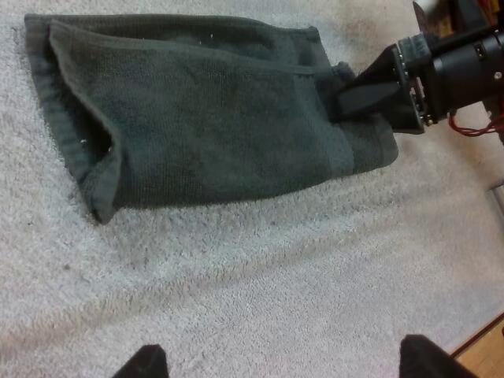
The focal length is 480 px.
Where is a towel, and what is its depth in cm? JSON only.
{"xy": [170, 109], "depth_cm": 34.9}
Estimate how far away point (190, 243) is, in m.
0.339
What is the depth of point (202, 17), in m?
0.393
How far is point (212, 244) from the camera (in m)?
0.349
